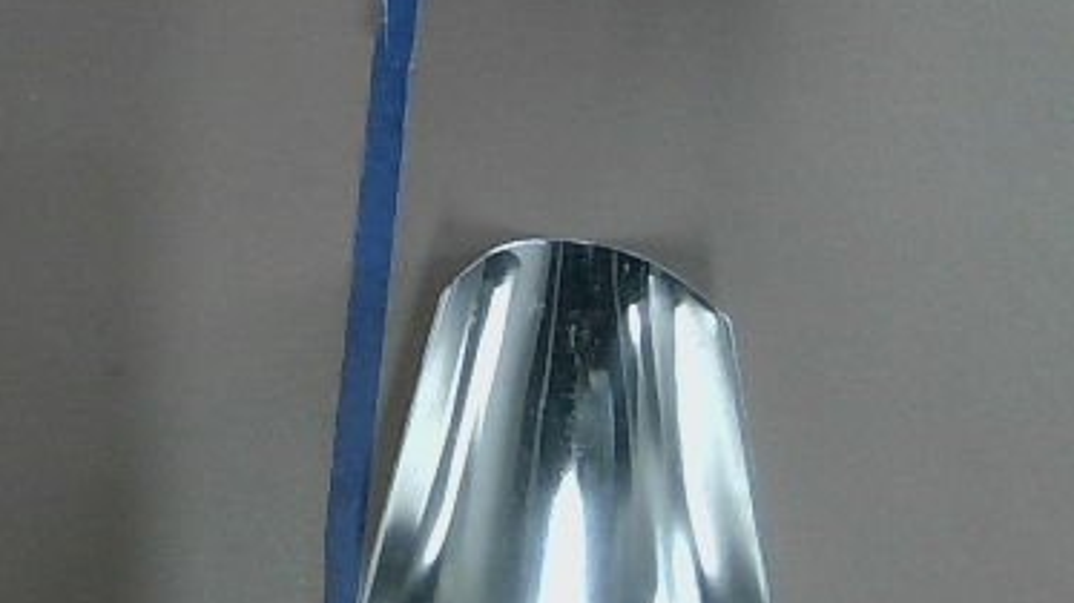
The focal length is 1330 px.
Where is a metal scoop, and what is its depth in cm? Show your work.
Position in the image: (575, 598)
Edges: (371, 548), (759, 548)
Size in pixels = 759 − 371 = 388 px
True size ≈ 9.5 cm
Depth = focal length × true size / size in pixels = 1330 × 9.5 / 388 = 32.6 cm
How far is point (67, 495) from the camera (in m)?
0.339
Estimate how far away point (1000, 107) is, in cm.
33.7
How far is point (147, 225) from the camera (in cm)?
33.6
